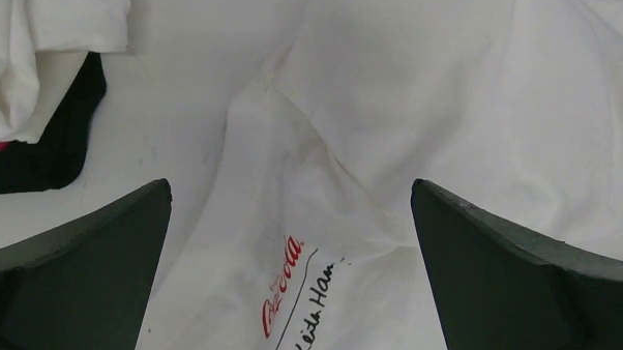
fingertip plane to the cloth @ (49, 164) ... 65 mm
lateral gap to the cloth @ (49, 164) ... left by 149 mm
